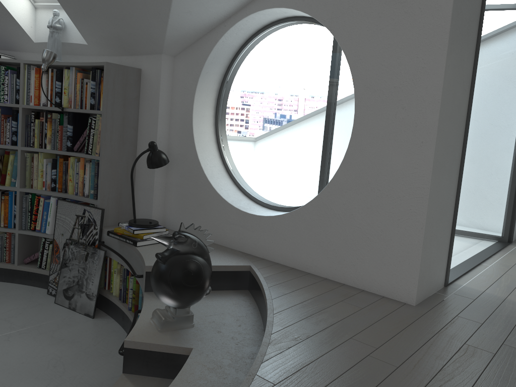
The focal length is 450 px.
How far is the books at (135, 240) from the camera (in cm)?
349.4
